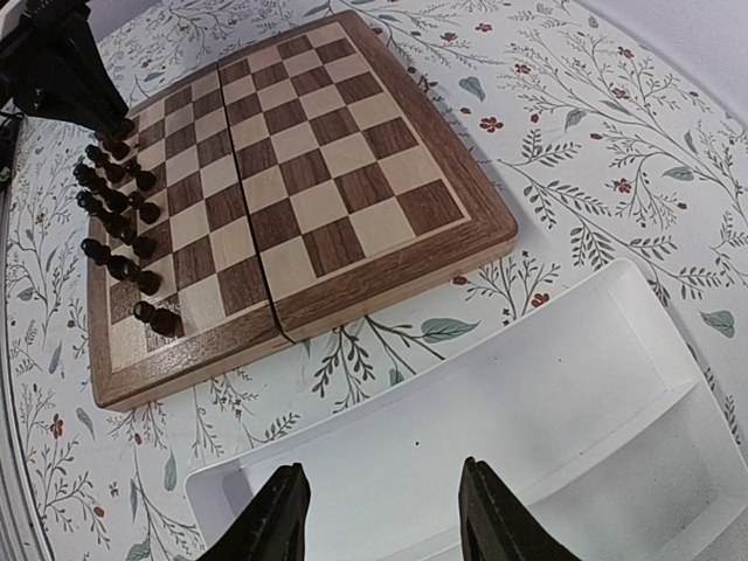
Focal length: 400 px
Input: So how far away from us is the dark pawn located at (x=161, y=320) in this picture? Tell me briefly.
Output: Looks like 8.3in.
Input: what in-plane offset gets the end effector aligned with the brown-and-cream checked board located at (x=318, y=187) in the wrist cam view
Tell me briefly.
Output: 1.4in left and 1.4in up, roughly.
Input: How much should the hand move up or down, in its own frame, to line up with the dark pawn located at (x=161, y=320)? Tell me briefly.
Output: Shift 1.0in down.
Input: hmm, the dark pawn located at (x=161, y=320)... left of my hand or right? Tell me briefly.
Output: Left for the dark pawn located at (x=161, y=320).
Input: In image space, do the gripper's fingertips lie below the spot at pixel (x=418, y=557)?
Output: No.
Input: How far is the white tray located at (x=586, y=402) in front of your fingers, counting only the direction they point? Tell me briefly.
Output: Around 3.1in to go.
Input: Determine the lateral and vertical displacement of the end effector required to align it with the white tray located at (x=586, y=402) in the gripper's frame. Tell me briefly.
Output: Move 4.5in right and 2.2in down.
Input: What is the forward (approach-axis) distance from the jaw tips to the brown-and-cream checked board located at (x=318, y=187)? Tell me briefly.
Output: 7.1in ahead.
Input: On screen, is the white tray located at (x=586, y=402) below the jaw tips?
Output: No.
